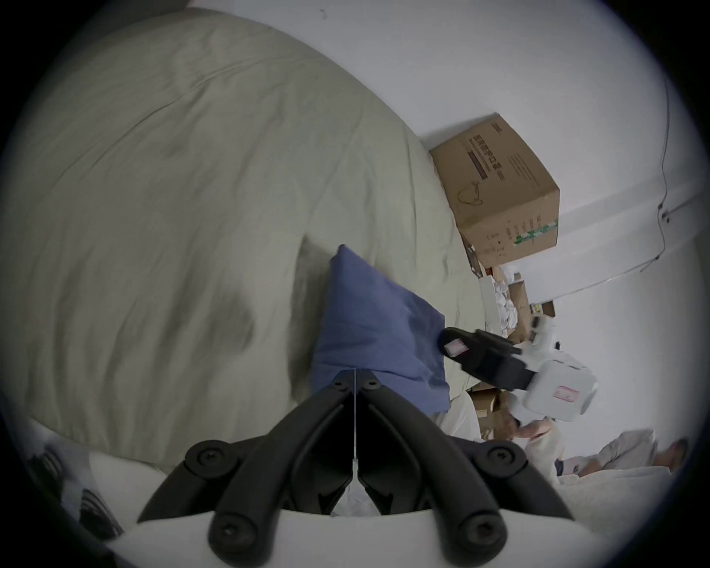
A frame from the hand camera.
Checking the spot at (176,206) against the spot at (475,314), the farther from the camera turns out to be the spot at (475,314).
The spot at (475,266) sits 88.1 centimeters from the camera.
Measured from the camera, the spot at (208,329) is 13.1 centimeters away.
